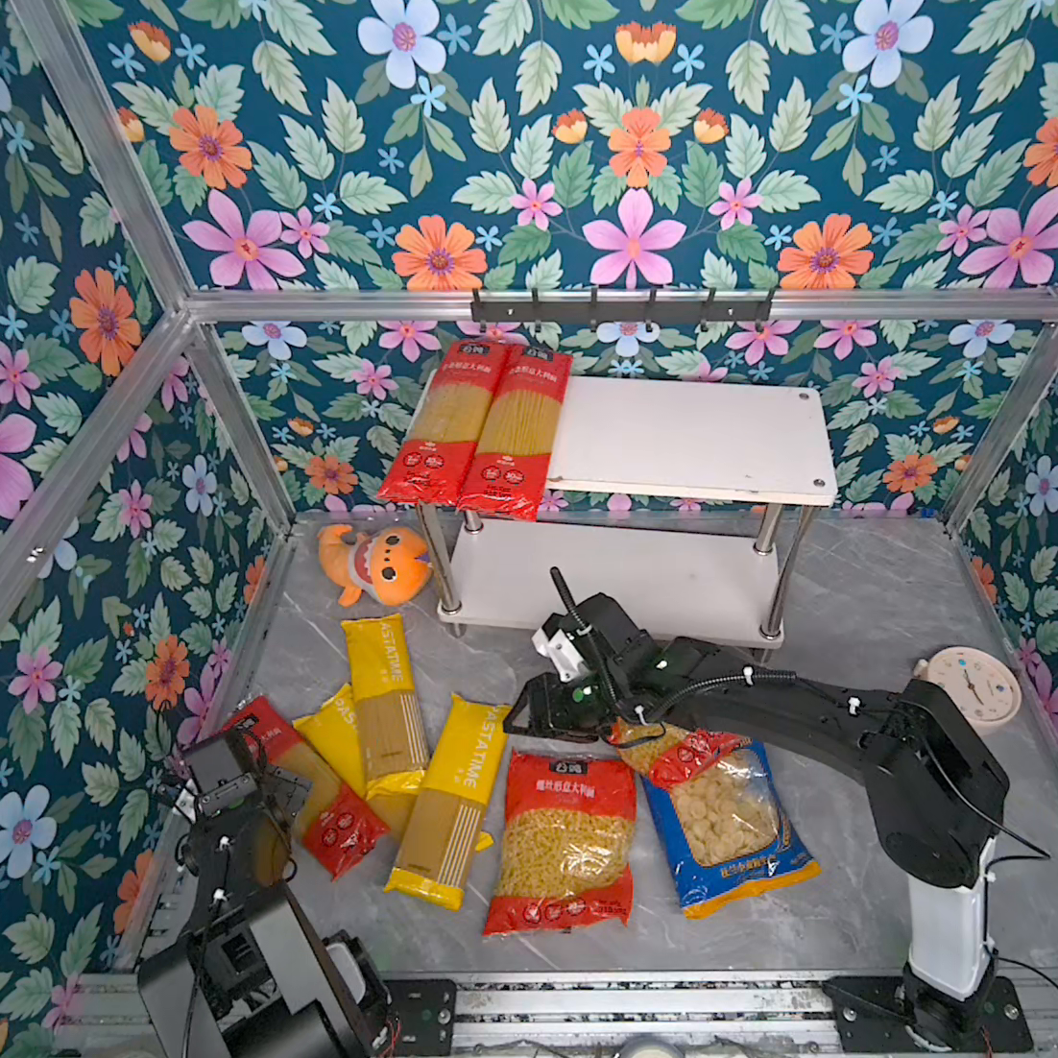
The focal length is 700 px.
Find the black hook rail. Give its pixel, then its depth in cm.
(534, 310), 93.9 cm
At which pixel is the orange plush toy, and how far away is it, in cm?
(393, 565), 105.2 cm
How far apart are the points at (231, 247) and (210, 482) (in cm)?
34.4
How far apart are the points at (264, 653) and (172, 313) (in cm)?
48.9
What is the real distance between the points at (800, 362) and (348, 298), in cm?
64.8
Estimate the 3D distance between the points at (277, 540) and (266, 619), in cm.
20.4
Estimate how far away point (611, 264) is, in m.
0.918
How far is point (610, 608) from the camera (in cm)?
70.4
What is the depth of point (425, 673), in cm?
103.8
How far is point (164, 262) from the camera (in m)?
0.890
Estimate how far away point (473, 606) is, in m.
1.060
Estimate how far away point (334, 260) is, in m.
0.914
